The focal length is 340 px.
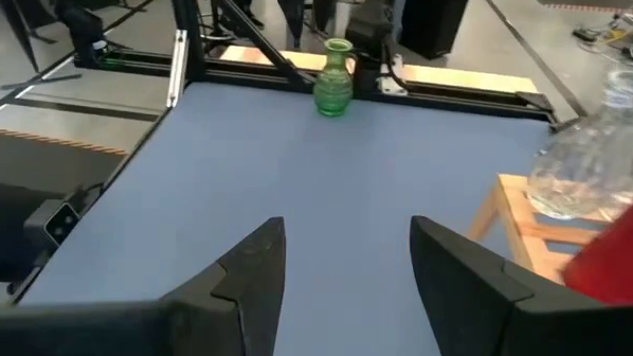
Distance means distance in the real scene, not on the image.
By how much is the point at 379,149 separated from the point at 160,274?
391 millimetres

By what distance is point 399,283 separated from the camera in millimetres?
423

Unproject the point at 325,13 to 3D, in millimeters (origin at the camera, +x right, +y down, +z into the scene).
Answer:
(13, -243, 509)

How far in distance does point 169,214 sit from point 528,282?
478 millimetres

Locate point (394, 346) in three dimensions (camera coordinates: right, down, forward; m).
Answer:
(0.083, 0.180, 0.368)

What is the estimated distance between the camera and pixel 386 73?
2.367 feet

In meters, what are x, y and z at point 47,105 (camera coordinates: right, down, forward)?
(-1.633, -0.439, 2.047)

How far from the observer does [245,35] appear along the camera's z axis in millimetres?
670

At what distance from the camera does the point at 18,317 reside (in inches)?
1.39

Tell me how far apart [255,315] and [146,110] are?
7.454 feet

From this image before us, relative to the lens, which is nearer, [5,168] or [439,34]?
[5,168]

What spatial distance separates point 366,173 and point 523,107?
0.396 metres

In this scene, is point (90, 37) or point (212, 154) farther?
point (90, 37)

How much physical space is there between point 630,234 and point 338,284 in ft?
0.928

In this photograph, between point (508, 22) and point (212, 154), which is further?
point (508, 22)

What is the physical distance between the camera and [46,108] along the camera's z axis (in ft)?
6.627

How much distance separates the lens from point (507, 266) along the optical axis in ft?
0.241

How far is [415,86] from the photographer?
0.740m

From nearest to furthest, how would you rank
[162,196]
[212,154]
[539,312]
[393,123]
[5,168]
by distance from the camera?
[539,312], [162,196], [212,154], [393,123], [5,168]

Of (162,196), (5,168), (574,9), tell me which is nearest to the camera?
(162,196)

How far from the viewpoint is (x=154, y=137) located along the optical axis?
1.953 ft

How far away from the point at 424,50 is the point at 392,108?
247.5 centimetres

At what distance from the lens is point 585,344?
0.046 metres
